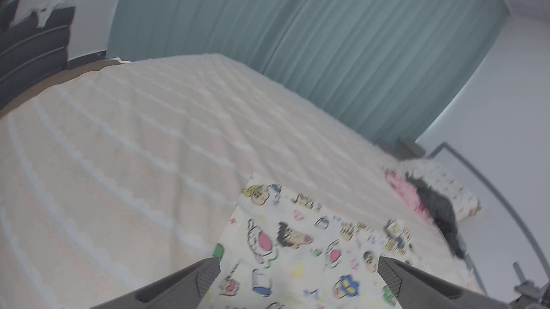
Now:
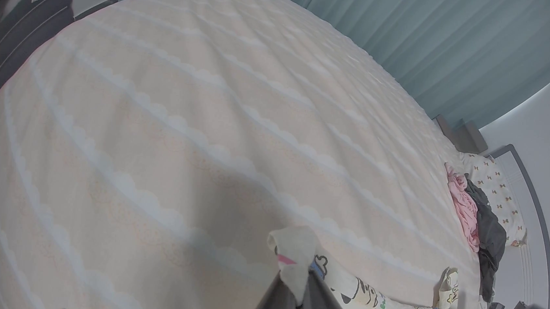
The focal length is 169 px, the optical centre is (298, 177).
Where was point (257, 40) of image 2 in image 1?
[240, 98]
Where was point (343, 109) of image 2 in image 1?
[293, 132]
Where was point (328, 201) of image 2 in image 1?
[289, 165]
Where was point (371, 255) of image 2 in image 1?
[319, 191]
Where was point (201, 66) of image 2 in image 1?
[218, 109]
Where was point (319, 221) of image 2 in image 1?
[286, 171]
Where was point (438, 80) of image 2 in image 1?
[370, 111]
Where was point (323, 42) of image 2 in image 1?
[278, 97]
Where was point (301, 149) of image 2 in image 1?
[273, 146]
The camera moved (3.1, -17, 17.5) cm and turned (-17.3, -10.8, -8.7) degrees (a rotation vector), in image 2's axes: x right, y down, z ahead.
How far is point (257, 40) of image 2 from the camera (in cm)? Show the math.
In image 1: (240, 98)
Lens distortion: too large to triangulate
Depth ≈ 27.1 cm
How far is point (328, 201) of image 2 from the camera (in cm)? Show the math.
In image 1: (289, 165)
Lens distortion: small
With the camera's turn undone = (289, 165) rotated by (17.3, 10.8, 8.7) degrees = (328, 112)
Disparity in y = 112 - 201 = -89 px
Pixels from centre = 112 - 177 = -65 px
Depth = (focal length · move down - pixels from centre · move ahead) / disparity = (169 · (-17) - (-65) · 17.5) / (-89) = (-2873 - (-1137.5)) / (-89) = -1735.5 / (-89) = 19.5 cm
